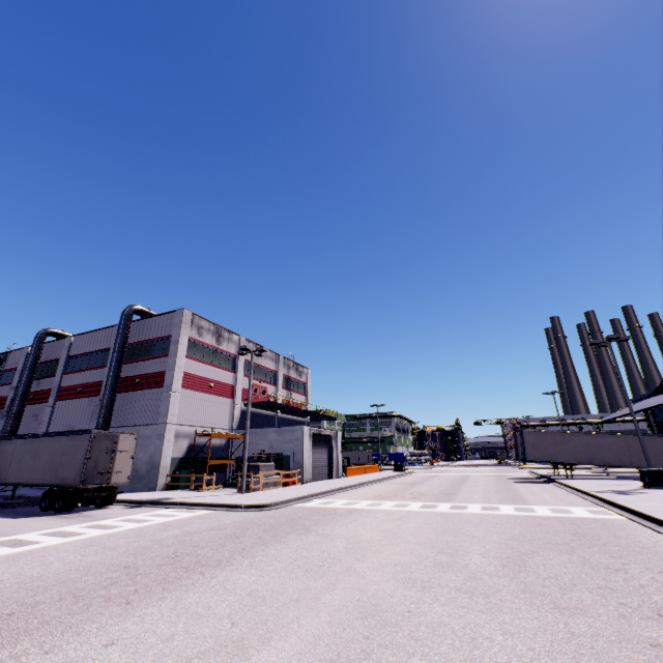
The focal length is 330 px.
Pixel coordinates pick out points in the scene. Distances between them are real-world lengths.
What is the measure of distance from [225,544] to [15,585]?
4.69 meters

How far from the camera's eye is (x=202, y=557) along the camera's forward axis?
339 inches

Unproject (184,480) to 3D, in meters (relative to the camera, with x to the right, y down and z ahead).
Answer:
(-11.41, 11.58, 25.81)

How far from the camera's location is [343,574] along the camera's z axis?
7.18 metres

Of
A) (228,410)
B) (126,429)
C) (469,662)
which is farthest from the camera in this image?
(228,410)

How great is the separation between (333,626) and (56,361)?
42.8 meters

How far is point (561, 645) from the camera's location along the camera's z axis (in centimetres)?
435

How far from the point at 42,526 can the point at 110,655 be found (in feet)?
42.5

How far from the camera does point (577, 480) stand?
2717cm

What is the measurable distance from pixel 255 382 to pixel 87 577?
102 ft

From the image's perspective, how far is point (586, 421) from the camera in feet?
259

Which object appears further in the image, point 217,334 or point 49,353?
point 49,353

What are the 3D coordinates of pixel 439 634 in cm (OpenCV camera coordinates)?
(153, 429, 469)

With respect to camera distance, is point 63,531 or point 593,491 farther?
point 593,491

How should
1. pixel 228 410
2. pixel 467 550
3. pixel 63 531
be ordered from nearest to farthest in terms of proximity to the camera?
pixel 467 550 → pixel 63 531 → pixel 228 410

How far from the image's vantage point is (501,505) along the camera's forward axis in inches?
651

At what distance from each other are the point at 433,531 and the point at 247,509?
951cm

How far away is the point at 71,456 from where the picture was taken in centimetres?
1788

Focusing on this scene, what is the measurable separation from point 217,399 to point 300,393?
17.1 metres

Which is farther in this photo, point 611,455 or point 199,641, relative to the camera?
point 611,455

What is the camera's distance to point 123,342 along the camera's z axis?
29.7 metres

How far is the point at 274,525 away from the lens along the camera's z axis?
12.6m

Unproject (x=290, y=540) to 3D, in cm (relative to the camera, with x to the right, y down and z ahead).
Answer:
(-127, 647, 1027)
